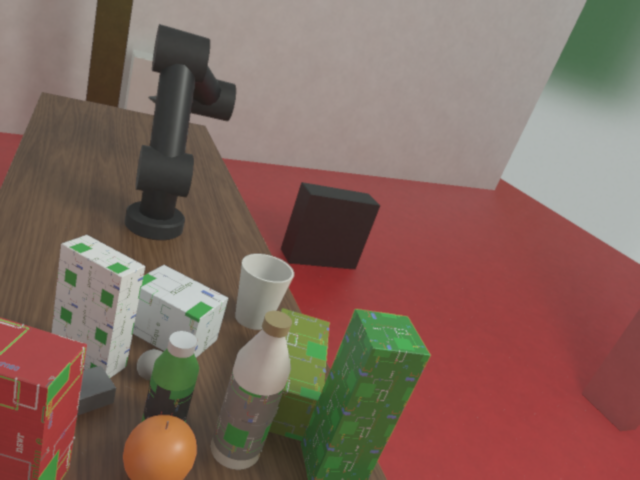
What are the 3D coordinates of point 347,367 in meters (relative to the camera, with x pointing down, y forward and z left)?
(0.141, 0.551, -0.030)

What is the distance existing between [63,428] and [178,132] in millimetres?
626

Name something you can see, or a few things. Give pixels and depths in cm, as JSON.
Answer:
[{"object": "bottle", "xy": [253, 394], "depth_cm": 53.5}]

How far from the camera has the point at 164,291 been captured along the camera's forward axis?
0.710 metres

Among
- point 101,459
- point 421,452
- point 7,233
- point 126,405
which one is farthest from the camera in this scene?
point 421,452

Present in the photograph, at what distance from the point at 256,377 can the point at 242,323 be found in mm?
309

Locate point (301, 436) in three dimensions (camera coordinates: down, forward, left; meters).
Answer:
(0.254, 0.646, 0.024)

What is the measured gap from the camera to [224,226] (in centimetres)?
114.0

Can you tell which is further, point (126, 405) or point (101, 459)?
point (126, 405)

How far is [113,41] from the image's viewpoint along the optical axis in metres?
2.252

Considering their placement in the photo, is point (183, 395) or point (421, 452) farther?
point (421, 452)

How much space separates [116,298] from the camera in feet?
1.921

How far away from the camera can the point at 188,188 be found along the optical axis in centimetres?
97.1

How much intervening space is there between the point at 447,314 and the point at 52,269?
206.9 cm

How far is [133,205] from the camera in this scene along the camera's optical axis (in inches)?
40.01

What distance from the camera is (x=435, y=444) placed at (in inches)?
66.04

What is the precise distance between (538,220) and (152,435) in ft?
16.328

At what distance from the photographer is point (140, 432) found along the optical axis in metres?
0.514
